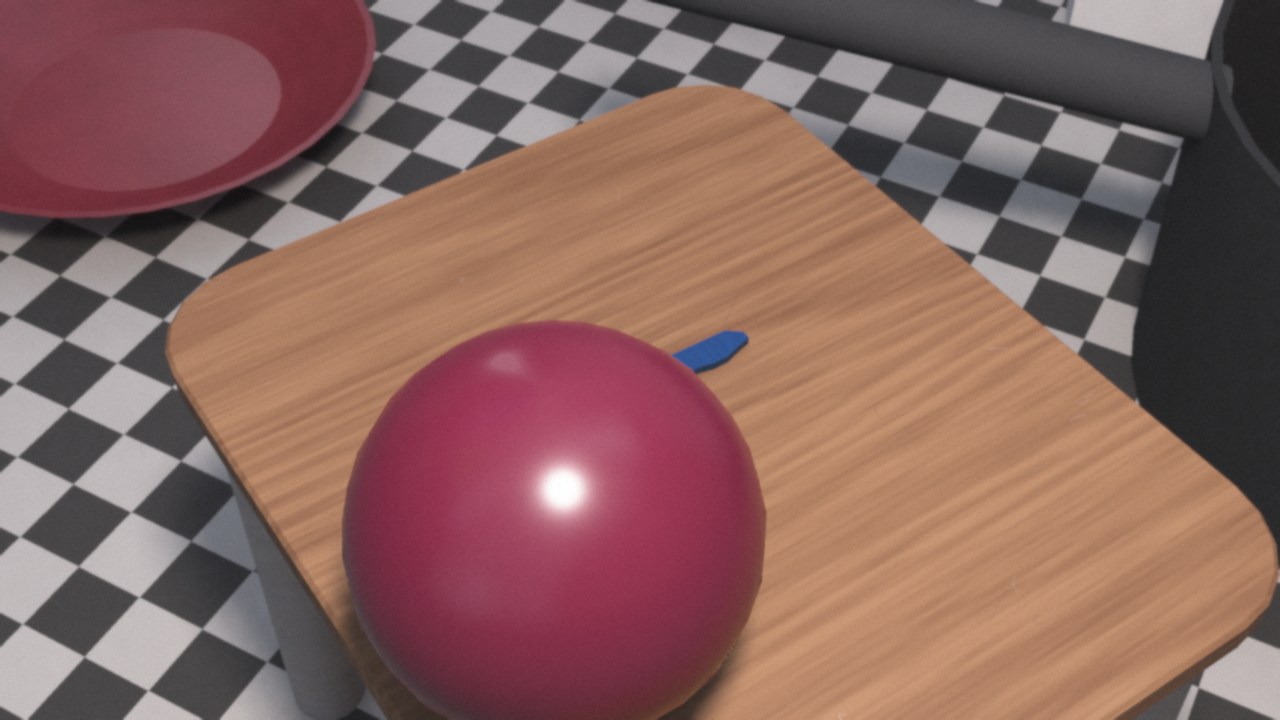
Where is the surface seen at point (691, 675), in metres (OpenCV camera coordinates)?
(0.008, 0.047, 0.237)

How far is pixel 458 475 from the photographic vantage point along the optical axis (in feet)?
0.74

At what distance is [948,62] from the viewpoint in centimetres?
43.4

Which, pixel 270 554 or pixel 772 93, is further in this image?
pixel 772 93

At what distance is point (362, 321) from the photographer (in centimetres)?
33.5

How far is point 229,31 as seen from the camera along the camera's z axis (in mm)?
638

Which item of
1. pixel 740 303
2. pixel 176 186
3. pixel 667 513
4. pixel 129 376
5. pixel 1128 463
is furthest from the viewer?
pixel 176 186

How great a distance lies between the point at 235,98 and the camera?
1.998 ft

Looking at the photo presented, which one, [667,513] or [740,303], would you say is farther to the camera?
[740,303]

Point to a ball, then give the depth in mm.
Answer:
(554, 528), 221 mm

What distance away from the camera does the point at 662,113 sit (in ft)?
1.26

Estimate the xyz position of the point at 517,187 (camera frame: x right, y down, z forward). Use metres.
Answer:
(-0.028, -0.039, 0.364)

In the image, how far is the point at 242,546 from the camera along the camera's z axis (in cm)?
46.7

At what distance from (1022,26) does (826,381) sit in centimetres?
15.8

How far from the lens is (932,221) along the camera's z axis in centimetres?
56.4

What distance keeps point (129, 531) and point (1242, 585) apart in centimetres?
31.7

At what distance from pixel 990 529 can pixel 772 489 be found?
0.04 m

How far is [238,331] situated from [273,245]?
23.1cm
